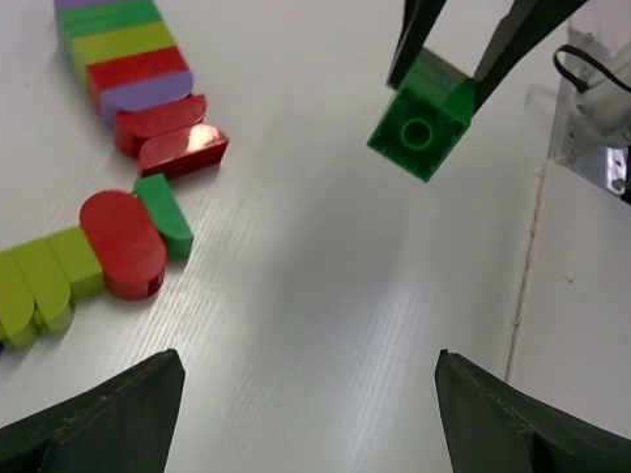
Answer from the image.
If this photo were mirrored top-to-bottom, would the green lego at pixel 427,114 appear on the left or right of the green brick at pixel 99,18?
Right.
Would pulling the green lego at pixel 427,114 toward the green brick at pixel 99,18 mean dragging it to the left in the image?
Yes.
